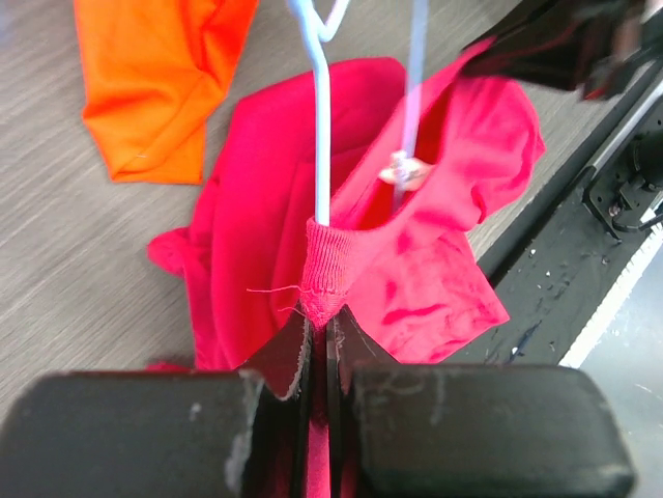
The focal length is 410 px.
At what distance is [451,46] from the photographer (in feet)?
1.299

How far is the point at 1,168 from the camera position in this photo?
27.1 centimetres

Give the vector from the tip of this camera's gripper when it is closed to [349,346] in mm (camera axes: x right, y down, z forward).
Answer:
(7, 4, -54)

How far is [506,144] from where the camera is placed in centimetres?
31.2

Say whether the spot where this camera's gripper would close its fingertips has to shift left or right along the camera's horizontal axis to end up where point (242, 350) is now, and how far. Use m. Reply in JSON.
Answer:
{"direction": "left", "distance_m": 0.056}

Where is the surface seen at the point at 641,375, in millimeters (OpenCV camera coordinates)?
(338, 135, 439)

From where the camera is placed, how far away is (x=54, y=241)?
278 millimetres

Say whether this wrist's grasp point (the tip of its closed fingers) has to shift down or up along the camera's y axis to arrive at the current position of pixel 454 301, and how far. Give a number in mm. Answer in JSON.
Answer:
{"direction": "down", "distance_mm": 27}

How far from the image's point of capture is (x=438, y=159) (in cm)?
27.1

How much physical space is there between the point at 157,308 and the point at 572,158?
0.438 meters

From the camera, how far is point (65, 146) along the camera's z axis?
0.932 ft

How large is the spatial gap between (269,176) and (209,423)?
27.1 centimetres

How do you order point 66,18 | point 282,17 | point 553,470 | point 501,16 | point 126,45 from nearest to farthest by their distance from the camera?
point 553,470 < point 126,45 < point 66,18 < point 282,17 < point 501,16

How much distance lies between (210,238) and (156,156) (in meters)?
0.072

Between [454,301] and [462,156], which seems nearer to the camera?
[462,156]

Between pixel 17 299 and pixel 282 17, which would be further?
pixel 282 17

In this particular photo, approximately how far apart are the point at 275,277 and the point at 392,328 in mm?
106

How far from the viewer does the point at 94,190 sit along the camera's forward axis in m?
0.288

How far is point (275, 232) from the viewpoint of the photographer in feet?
0.932

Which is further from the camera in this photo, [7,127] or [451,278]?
[451,278]

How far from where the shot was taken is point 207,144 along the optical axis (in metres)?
0.313

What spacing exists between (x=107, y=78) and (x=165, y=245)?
0.113m

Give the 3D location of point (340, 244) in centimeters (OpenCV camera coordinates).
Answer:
(0.2, -0.2, 11.7)

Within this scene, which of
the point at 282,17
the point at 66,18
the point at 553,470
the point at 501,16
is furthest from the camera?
the point at 501,16

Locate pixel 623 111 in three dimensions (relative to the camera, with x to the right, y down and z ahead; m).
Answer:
(0.339, -0.163, 0.470)

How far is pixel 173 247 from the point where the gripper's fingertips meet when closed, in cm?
17.0

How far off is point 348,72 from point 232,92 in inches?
3.80
